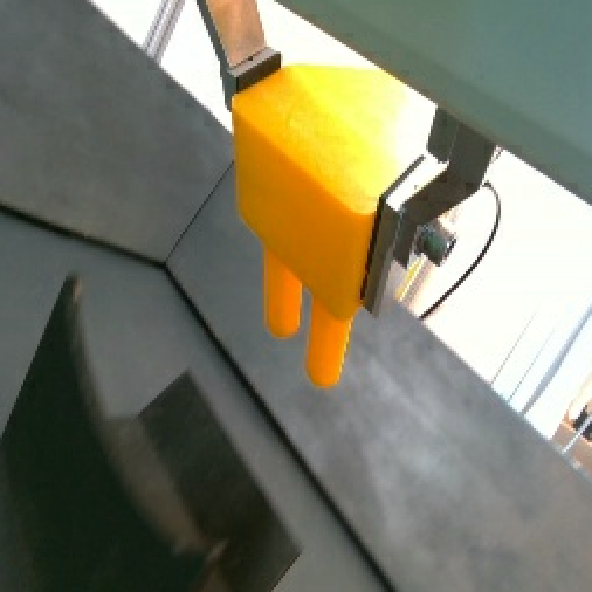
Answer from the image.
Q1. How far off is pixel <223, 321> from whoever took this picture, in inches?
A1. It's about 16.6 inches away.

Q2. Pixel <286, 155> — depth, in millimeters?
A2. The depth is 122 millimeters.

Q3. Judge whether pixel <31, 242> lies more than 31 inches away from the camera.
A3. no

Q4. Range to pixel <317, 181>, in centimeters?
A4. The depth is 11.6 centimeters.

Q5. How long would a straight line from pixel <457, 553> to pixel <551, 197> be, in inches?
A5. Estimated: 14.6 inches.

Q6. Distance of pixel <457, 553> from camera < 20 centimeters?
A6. no

